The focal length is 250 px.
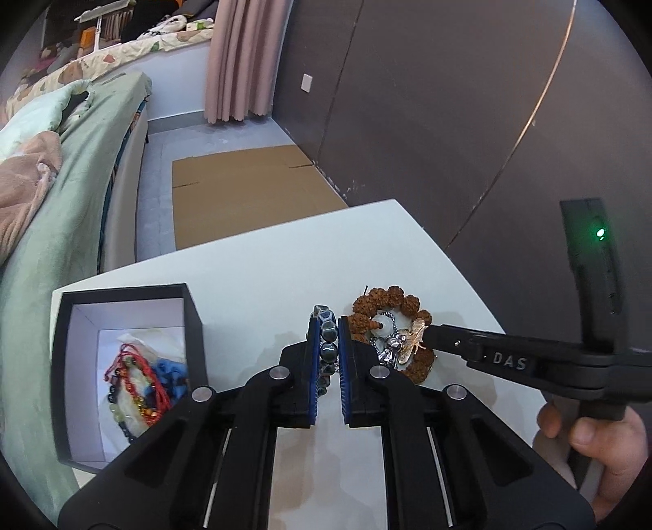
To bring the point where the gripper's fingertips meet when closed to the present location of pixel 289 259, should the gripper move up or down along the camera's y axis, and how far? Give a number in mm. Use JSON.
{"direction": "up", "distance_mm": 38}

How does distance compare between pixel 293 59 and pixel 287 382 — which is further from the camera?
pixel 293 59

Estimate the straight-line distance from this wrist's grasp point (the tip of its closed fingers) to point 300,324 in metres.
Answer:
0.072

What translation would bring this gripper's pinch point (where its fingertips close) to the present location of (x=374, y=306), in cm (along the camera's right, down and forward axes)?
(4.0, 0.2, 7.2)

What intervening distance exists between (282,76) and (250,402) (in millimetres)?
1653

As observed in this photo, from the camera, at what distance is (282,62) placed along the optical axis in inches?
45.62

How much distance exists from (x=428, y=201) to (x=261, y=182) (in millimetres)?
689

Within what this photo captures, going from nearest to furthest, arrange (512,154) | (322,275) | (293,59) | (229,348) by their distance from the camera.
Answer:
(229,348) < (322,275) < (512,154) < (293,59)

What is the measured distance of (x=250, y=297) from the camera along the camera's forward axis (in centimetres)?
20.1

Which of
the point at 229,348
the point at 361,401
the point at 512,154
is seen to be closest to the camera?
the point at 361,401

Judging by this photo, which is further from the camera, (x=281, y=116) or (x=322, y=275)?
(x=281, y=116)

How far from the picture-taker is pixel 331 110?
0.937 metres

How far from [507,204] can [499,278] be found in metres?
0.192

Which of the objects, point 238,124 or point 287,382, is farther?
point 238,124

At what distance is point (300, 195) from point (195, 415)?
1.013 meters

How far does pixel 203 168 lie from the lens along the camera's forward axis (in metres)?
1.001

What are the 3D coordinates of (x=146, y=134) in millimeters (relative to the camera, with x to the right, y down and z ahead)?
(-1007, -715, 997)

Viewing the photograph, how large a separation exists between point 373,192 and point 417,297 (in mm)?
728

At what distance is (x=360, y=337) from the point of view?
18.2 cm

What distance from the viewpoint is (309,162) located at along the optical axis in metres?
1.194

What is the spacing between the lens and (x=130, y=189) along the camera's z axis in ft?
1.939

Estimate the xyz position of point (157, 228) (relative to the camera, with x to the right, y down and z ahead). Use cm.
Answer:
(-60.5, -12.2, 74.9)

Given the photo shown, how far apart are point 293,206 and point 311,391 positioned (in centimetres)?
93.2

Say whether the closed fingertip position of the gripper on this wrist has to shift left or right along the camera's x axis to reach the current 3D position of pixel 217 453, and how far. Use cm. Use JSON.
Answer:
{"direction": "left", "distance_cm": 3.1}

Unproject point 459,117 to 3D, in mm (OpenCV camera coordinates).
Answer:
(344, -376, 504)

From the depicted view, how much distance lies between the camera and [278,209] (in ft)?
3.051

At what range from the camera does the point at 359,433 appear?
5.92 inches
